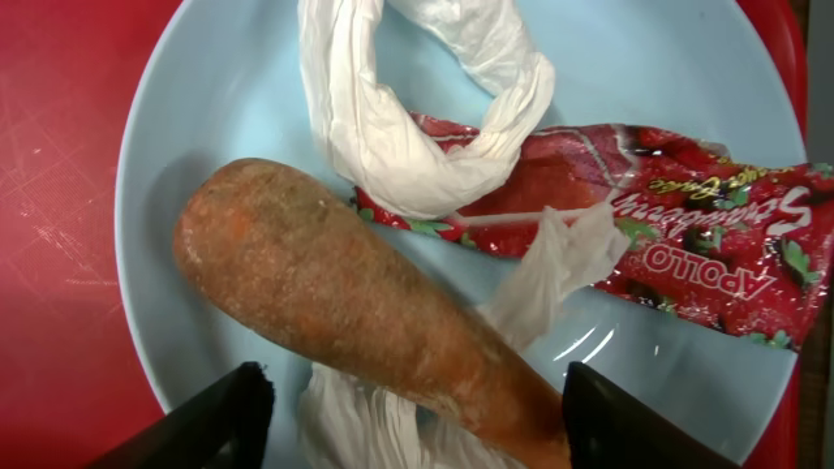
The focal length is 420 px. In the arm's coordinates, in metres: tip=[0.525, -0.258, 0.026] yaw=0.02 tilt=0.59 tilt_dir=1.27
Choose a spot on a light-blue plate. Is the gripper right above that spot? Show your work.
Light-blue plate: at (665, 65)
Spot straight below the gripper: (413, 385)
Error right in the picture ≈ 0.081 m
Error up in the picture ≈ 0.090 m
Picture right, in the arm's axes = (cos(yaw), sin(yaw)) = (cos(0.02), sin(0.02)) = (1.000, 0.020)
Picture up, in the arm's axes = (-sin(yaw), cos(yaw)) = (-0.020, 1.000)
Move = error right · picture right + error up · picture up = 0.081 · (1.000, 0.020) + 0.090 · (-0.020, 1.000) = (0.079, 0.092) m
Goal = tip + move = (0.525, -0.258) + (0.079, 0.092) = (0.604, -0.166) m
Distance to move = √(0.079² + 0.092²) = 0.121 m
Lined up (within 0.02 m)? 0.121 ≥ 0.02, so no
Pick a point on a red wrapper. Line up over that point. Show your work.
Red wrapper: at (725, 222)
Spot straight below the gripper: (413, 385)
Error right in the picture ≈ 0.083 m
Error up in the picture ≈ 0.039 m
Picture right, in the arm's axes = (cos(yaw), sin(yaw)) = (cos(0.02), sin(0.02)) = (1.000, 0.020)
Picture up, in the arm's axes = (-sin(yaw), cos(yaw)) = (-0.020, 1.000)
Move = error right · picture right + error up · picture up = 0.083 · (1.000, 0.020) + 0.039 · (-0.020, 1.000) = (0.082, 0.041) m
Goal = tip + move = (0.525, -0.258) + (0.082, 0.041) = (0.607, -0.217) m
Distance to move = √(0.082² + 0.041²) = 0.092 m
Already lined up (within 0.02 m)? 0.092 ≥ 0.02, so no
